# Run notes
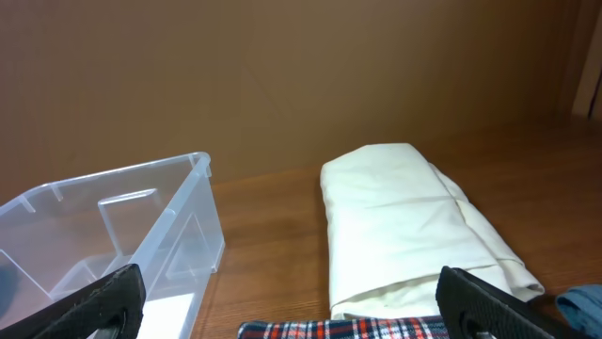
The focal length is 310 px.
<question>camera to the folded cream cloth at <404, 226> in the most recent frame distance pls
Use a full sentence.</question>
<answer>The folded cream cloth at <404, 226> in the most recent frame has a depth from the camera of 13 inches.</answer>
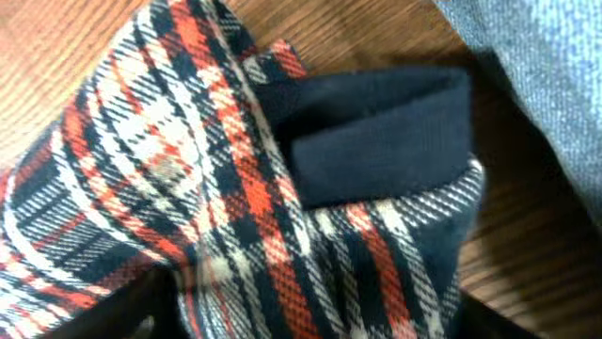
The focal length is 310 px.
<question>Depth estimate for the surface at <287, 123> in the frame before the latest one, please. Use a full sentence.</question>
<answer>Relative to the camera, the surface at <287, 123> in the frame before the latest one sits at a depth of 23 inches.</answer>
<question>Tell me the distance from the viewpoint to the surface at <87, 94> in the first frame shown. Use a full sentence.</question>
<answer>The camera is separated from the surface at <87, 94> in the first frame shown by 22 inches.</answer>
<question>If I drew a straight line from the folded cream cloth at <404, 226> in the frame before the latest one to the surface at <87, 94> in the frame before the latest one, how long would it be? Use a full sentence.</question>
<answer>As the crow flies, the folded cream cloth at <404, 226> in the frame before the latest one to the surface at <87, 94> in the frame before the latest one is 23 inches.</answer>
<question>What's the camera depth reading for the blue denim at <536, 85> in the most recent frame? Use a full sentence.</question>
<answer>The distance from the camera to the blue denim at <536, 85> in the most recent frame comes out to 2 inches.</answer>
